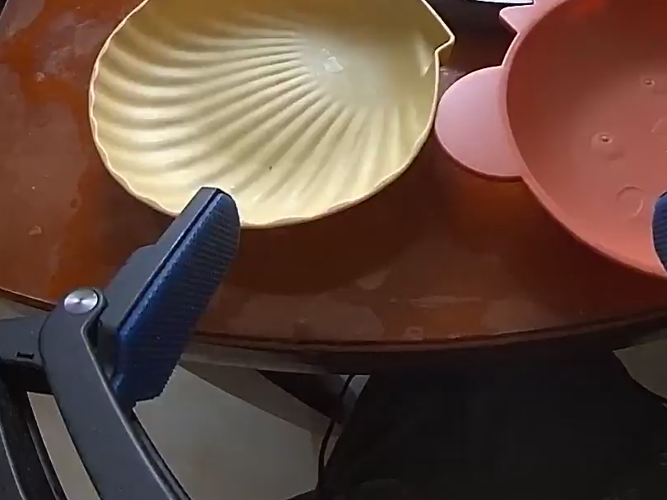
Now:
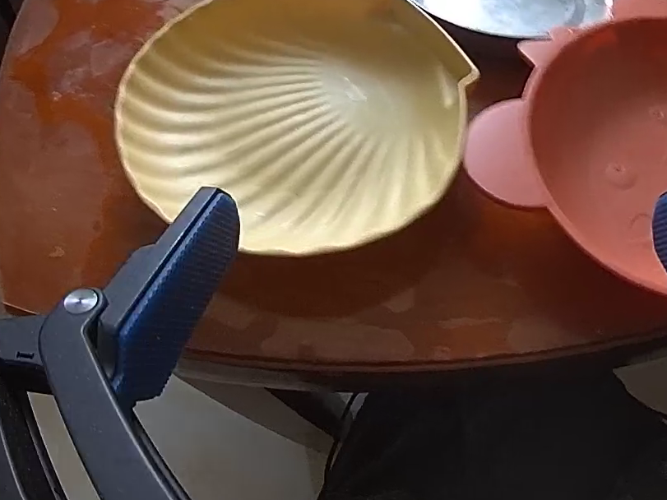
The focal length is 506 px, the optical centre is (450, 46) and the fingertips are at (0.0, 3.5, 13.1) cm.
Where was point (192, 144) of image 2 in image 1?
[165, 118]
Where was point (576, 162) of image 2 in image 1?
[558, 132]
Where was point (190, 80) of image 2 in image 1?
[166, 54]
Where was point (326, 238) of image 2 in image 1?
[294, 210]
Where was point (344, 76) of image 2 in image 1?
[322, 47]
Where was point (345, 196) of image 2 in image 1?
[318, 168]
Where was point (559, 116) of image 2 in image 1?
[541, 83]
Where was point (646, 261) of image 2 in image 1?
[635, 239]
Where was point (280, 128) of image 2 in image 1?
[255, 100]
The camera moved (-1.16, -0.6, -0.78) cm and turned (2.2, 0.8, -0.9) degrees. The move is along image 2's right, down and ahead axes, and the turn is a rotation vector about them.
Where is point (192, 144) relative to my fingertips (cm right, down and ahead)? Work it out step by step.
Match in image 1: (165, 118)
Lens distortion: too large to triangulate
Estimated depth ~ 18.3 cm
Right of the camera ~ -10.4 cm
Down from the camera ~ 4.0 cm
From the fingertips = (right, down, depth) - fingertips = (-10.4, 4.0, 18.3) - (0.0, 3.5, 13.1) = (-10.4, 0.5, 5.2) cm
Between the fingers? no
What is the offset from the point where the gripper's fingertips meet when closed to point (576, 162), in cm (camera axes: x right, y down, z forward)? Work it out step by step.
Match in image 1: (558, 132)
Lens distortion: small
Corrected for the turn = (558, 132) rotated by (-2.2, -0.8, 0.9) degrees = (550, 153)
Shift in x = 550 - 576 = -26 px
Pixels from centre = 550 - 450 = 100 px
Depth = (focal length * move right - pixels from centre * move ahead) / shift = (506 * (-1.16) - 100 * (-0.78)) / (-26) = (-586.96 - (-78)) / (-26) = -508.96 / (-26) = 19.6 cm
Right of the camera ~ 5.1 cm
Down from the camera ~ 4.7 cm
From the fingertips = (right, down, depth) - fingertips = (5.1, 4.7, 19.6) - (0.0, 3.5, 13.1) = (5.1, 1.2, 6.5) cm
Between the fingers? no
